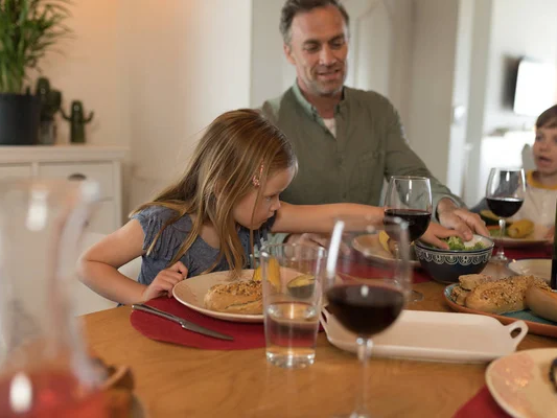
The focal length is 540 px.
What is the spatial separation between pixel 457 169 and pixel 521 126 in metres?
1.32

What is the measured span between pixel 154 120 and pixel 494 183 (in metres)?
2.29

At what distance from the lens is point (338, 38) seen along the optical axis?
2127mm

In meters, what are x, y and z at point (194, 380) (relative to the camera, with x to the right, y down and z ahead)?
(-0.10, 0.22, 0.68)

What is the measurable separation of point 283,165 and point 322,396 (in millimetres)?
761

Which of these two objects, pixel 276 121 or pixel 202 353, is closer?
pixel 202 353

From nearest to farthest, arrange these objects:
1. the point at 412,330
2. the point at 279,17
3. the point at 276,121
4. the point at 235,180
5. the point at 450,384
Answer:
the point at 450,384 < the point at 412,330 < the point at 235,180 < the point at 276,121 < the point at 279,17

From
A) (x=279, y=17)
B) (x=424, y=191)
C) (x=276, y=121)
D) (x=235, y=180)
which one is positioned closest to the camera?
(x=424, y=191)

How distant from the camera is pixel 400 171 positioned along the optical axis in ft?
7.18

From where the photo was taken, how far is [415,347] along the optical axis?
757 millimetres

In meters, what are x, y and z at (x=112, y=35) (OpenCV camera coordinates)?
(-1.02, -1.07, 3.37)

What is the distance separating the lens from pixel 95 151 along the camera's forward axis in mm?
2887

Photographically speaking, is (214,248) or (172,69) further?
(172,69)

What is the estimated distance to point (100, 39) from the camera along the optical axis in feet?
10.9

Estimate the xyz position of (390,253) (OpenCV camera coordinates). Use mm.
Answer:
(124, 49, 602)

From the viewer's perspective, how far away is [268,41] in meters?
2.63

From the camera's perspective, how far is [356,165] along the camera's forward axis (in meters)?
2.24

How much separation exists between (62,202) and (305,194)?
1811 millimetres

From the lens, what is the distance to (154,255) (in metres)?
1.33

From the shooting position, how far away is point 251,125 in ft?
4.45

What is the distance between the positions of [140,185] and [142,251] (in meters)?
2.25

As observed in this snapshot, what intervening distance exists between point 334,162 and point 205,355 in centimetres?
155

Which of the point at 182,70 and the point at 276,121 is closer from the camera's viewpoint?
the point at 276,121
